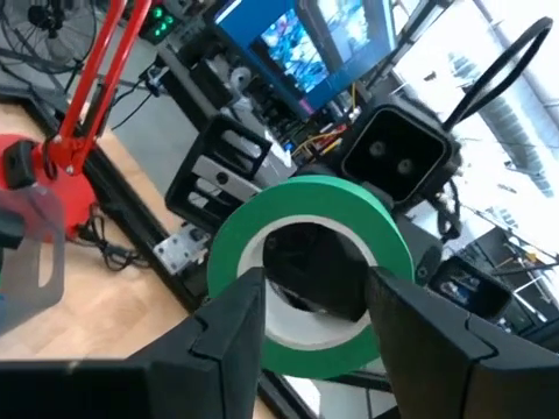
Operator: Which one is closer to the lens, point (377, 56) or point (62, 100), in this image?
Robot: point (62, 100)
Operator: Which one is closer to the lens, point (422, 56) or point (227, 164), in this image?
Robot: point (227, 164)
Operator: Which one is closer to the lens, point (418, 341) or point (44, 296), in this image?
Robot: point (418, 341)
